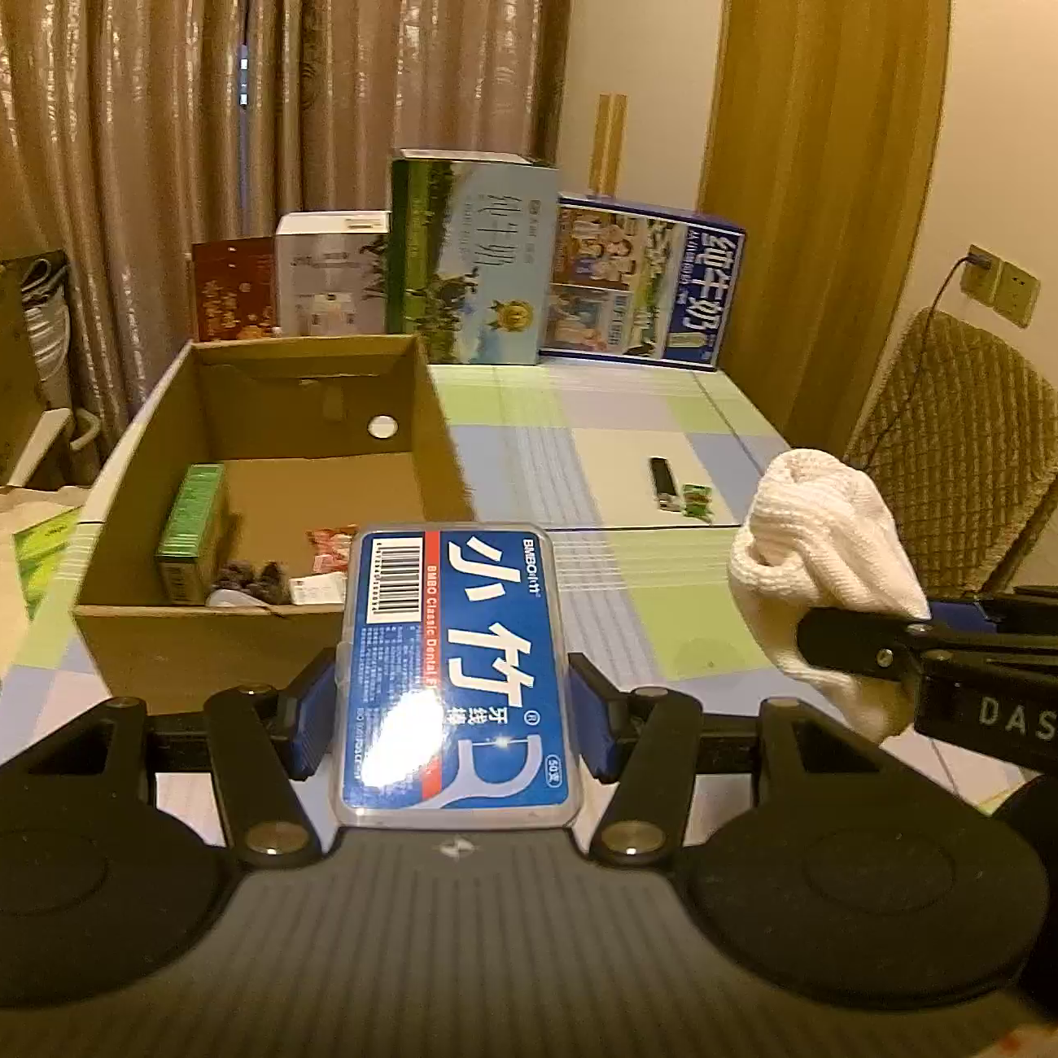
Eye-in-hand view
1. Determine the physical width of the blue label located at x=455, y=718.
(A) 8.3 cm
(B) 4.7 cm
(B)
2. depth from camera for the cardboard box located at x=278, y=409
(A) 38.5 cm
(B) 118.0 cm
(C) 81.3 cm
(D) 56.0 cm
(D)
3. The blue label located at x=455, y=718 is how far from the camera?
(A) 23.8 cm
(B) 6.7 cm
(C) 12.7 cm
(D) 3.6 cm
(C)
